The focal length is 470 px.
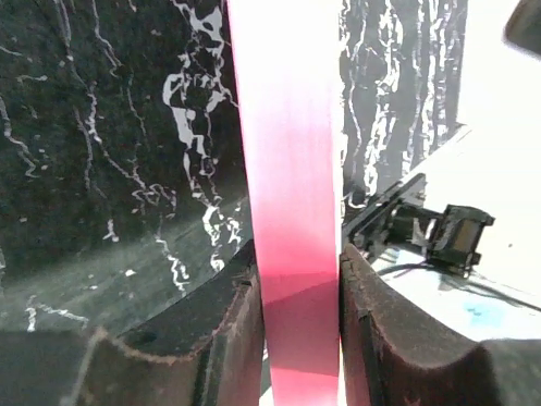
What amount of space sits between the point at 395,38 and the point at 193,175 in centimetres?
30.5

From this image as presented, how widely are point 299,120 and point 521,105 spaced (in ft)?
2.46

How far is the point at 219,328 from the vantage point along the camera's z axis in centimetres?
8.0

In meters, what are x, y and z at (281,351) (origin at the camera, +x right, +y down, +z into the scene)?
(0.002, 0.024, 0.076)

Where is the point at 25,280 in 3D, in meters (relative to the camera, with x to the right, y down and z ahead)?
(-0.134, 0.042, 0.269)

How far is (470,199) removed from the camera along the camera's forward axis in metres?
0.85

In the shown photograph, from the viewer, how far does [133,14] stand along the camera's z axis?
27.2cm

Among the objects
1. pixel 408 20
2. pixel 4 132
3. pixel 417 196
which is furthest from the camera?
pixel 417 196

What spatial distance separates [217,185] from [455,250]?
0.31 metres

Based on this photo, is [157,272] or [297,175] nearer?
[297,175]

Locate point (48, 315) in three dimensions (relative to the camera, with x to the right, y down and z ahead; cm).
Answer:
(-12.9, 6.5, 28.6)

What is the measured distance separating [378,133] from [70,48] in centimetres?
36.9

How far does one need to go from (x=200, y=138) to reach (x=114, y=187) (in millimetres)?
72

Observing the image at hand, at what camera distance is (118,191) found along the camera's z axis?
298 mm

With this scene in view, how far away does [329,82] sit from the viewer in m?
0.09

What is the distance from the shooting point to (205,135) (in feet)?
1.11

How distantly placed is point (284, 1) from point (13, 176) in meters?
0.21

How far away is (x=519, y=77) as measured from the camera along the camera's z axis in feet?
2.29

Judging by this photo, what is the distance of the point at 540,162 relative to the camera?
73.7cm

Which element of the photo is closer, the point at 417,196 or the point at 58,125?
the point at 58,125

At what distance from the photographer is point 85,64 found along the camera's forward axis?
26.0 centimetres

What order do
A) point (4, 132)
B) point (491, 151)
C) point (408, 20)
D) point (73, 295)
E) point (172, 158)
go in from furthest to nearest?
point (491, 151), point (408, 20), point (172, 158), point (73, 295), point (4, 132)

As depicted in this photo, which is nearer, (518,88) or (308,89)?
(308,89)
